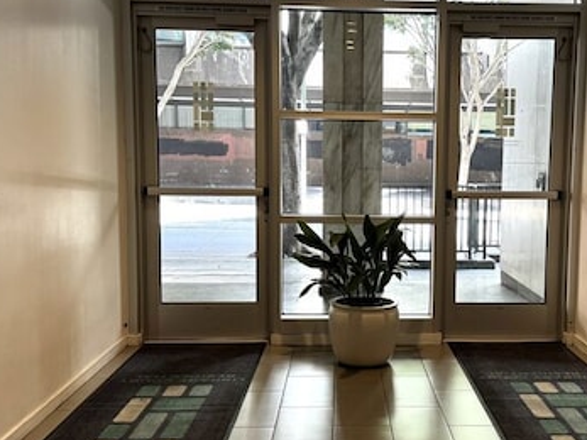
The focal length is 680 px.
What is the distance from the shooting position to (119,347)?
15.7ft

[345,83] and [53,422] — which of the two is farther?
[345,83]

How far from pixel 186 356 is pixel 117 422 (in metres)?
1.15

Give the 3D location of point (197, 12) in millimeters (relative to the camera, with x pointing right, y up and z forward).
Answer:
(-639, 1412, 4803)

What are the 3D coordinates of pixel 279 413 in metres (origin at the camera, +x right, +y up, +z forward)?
(-0.06, -1.01, 3.56)

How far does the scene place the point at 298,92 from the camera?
4848 mm

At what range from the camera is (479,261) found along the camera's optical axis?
16.1 ft

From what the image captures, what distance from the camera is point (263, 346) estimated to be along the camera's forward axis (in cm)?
488

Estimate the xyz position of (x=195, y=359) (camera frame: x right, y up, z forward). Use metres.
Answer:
(-0.63, -0.92, 4.57)

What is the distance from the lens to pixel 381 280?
4412 millimetres

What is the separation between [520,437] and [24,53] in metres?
2.95

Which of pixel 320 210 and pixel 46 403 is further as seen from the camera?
pixel 320 210

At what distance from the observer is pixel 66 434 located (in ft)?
11.2

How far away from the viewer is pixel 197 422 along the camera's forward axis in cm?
347

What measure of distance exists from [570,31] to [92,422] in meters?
3.96

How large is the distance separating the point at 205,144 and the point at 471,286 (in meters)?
2.17

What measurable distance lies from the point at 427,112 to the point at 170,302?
7.50 ft

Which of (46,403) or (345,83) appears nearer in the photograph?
(46,403)

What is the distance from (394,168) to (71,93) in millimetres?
2157

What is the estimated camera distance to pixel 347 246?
4.47 m

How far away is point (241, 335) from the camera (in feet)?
16.4
